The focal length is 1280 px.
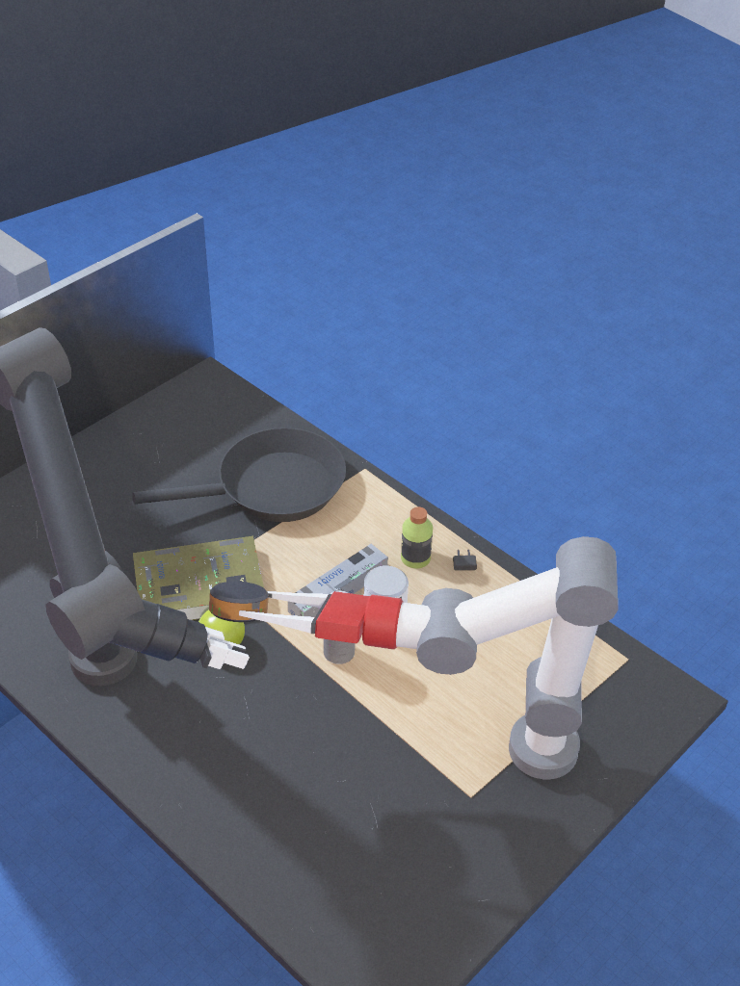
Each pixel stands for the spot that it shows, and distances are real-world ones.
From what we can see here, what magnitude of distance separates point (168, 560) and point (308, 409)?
1.446 m

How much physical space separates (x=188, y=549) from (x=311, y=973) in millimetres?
803

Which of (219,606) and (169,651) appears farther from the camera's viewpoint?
(219,606)

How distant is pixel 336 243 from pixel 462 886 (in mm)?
2793

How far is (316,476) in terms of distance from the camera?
247.9 centimetres

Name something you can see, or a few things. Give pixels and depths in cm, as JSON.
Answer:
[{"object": "bottle", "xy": [416, 539], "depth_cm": 226.4}, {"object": "box", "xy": [341, 579], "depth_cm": 224.2}]

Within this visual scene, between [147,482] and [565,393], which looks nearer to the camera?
[147,482]

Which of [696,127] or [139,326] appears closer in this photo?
[139,326]

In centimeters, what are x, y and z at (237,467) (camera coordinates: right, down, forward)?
(-25.6, -4.9, 248.0)

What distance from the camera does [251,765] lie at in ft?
6.604

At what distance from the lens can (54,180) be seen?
4354 millimetres

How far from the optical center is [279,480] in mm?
2467

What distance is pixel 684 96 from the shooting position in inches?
199.25

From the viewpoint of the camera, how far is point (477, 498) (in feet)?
11.199

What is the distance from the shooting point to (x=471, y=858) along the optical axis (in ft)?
6.248

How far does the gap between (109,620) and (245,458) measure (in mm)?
942

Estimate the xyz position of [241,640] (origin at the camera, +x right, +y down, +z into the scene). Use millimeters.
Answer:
(-216, 248, 2153)

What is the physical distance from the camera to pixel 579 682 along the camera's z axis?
1.886 meters
